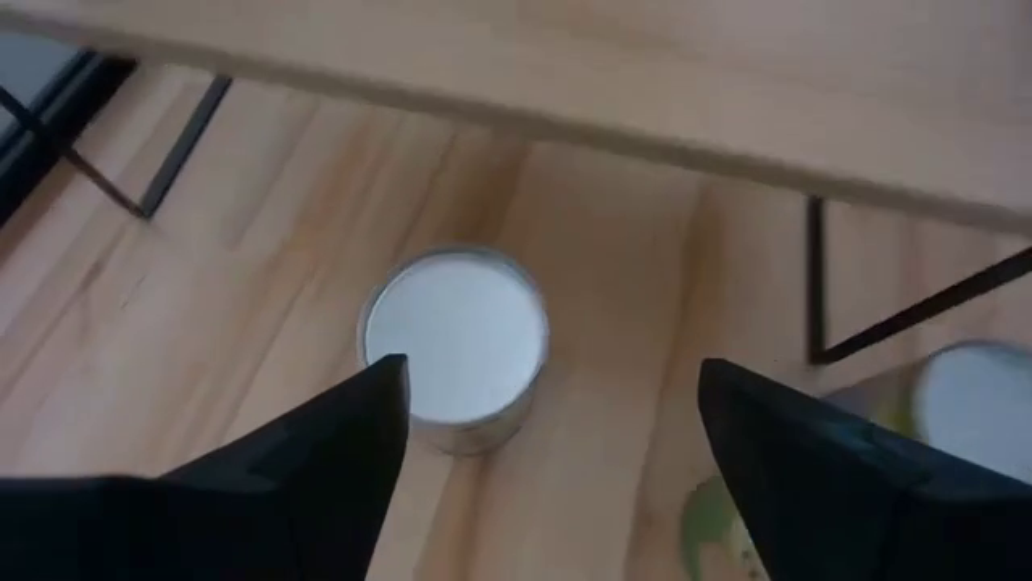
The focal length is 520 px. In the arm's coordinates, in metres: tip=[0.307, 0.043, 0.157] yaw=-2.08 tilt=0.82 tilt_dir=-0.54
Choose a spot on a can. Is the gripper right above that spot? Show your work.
Can: at (453, 313)
Spot straight below the gripper: (529, 488)
Offset right in the picture ≈ -0.032 m
Offset up in the picture ≈ 0.049 m
Picture right, in the arm's axes = (cos(yaw), sin(yaw)) = (cos(-2.08), sin(-2.08)) = (-0.487, -0.873)
Picture up, in the arm's axes = (-sin(yaw), cos(yaw)) = (0.873, -0.487)
Move = offset right × picture right + offset up × picture up = -0.032 × (-0.487, -0.873) + 0.049 × (0.873, -0.487) = (0.058, 0.004) m
Goal = tip + move = (0.307, 0.043) + (0.058, 0.004) = (0.365, 0.047) m
Distance to move = √(0.058² + 0.004²) = 0.058 m
Lined up (within 0.02 m)? 0.058 ≥ 0.02, so no
